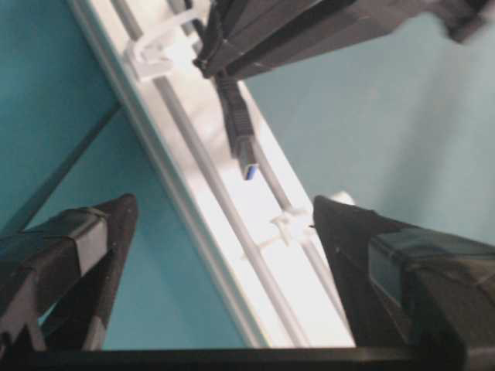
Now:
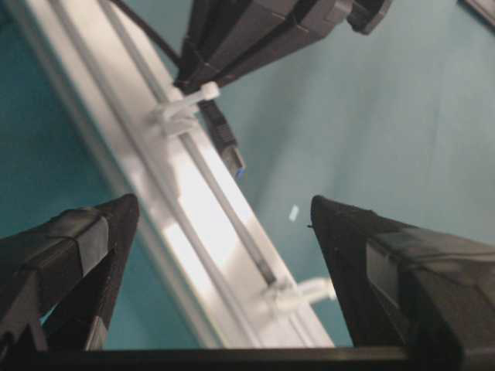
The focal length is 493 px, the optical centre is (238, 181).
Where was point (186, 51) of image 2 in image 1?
moved
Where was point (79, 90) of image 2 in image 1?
[194, 190]
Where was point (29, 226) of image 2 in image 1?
[139, 343]
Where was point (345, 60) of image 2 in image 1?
[487, 111]
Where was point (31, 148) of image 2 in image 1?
[141, 251]
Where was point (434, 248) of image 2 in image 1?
on the gripper
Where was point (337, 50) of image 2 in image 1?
[478, 99]
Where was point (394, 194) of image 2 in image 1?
out of view
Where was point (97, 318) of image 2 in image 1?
on the gripper
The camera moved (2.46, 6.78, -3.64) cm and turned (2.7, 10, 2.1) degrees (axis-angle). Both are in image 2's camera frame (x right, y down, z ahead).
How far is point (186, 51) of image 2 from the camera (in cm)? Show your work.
Same point in image 1: it moved, so can't triangulate
Estimated depth ≈ 25.1 cm
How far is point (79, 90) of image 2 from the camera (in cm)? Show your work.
Same point in image 1: (194, 190)
Lens distortion: small
Without the rotation = (194, 190) rotated by (-2.7, -10, -2.1) degrees = (106, 217)
Parallax in y = 217 − 90 = 127 px
Pixels from centre = 217 − 181 = 36 px
Depth = (focal length × move down − pixels from centre × move ahead) / parallax = (493 × 6.78 − 36 × (-3.64)) / 127 = (3342.54 − (-131.04)) / 127 = 3473.58 / 127 = 27.4 cm
